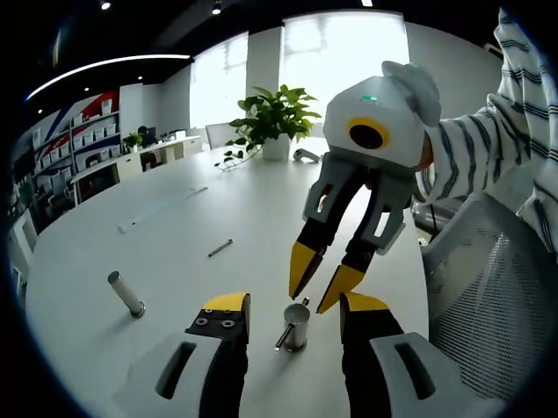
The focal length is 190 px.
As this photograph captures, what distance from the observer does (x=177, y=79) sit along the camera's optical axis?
3212 mm

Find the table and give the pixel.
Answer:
[221, 247]

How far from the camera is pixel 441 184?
0.14 m

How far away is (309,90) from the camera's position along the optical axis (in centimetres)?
214.1

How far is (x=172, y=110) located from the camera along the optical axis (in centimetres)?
361.3

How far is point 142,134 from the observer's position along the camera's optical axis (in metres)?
2.50

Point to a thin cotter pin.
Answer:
(281, 337)

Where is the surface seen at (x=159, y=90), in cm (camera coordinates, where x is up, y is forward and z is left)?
(328.1, 355.2, 336.2)

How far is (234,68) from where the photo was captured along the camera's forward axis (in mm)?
2540

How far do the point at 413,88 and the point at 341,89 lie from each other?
248.0 cm

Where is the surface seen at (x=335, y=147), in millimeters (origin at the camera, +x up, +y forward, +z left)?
(48, 136, -44)

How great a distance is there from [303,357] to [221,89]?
3766 millimetres

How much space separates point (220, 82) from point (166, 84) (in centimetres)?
220.4

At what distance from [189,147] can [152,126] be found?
2.49m

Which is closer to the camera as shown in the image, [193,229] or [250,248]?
[250,248]

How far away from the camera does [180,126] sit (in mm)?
3673

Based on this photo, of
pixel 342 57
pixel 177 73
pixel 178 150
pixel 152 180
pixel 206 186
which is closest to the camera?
pixel 206 186

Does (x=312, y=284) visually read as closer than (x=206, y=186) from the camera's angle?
Yes

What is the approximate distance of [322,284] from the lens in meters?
0.22

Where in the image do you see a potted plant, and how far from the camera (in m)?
(274, 117), 0.725 m
